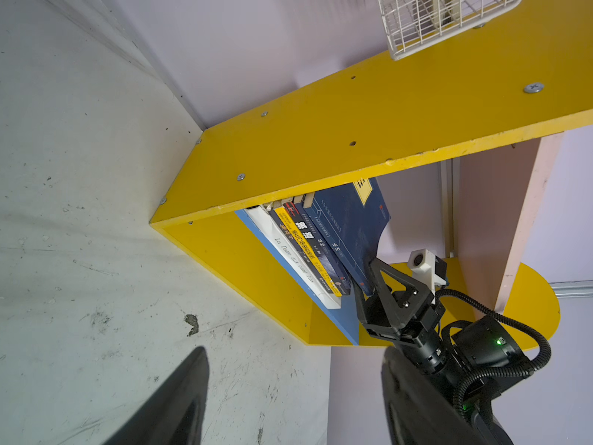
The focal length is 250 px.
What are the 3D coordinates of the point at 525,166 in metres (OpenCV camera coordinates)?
(0.183, -0.042, 0.197)

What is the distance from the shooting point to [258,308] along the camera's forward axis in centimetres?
51.2

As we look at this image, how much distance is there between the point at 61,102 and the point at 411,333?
0.458m

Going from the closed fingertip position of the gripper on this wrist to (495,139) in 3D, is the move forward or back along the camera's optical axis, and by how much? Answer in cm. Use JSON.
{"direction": "forward", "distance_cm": 7.7}

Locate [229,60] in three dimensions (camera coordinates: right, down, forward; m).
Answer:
(-0.104, -0.237, 0.388)

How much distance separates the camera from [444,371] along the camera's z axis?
1.047 ft

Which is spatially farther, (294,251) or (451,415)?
(294,251)

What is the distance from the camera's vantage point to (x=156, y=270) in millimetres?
329

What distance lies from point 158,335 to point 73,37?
34.0cm

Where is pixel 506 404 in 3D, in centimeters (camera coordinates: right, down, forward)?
(53.0, 42.7, 63.1)

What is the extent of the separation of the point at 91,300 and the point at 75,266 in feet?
0.122

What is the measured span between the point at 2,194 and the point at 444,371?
0.494 m

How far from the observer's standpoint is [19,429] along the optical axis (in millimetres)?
205

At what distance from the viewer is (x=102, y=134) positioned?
0.295 metres

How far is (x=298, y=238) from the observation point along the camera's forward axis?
295 millimetres

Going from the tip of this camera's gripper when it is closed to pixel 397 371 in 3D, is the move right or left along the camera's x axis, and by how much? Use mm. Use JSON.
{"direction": "right", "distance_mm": 34}

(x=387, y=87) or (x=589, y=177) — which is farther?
(x=589, y=177)

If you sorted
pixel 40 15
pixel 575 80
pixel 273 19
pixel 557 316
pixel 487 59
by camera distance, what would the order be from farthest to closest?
pixel 557 316, pixel 273 19, pixel 40 15, pixel 487 59, pixel 575 80

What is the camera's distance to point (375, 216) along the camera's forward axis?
15.80 inches

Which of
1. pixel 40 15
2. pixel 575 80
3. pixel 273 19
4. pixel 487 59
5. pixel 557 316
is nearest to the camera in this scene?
pixel 575 80

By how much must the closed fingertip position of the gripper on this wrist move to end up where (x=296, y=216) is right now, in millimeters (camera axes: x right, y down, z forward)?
(0, -56, 169)

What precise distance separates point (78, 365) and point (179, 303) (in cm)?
12.0

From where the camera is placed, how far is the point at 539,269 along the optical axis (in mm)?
664

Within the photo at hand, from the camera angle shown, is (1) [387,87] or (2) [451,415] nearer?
(2) [451,415]

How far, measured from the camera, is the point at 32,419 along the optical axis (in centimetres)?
21.2

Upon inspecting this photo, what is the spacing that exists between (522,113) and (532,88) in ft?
0.086

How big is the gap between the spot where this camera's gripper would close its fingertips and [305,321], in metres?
0.602
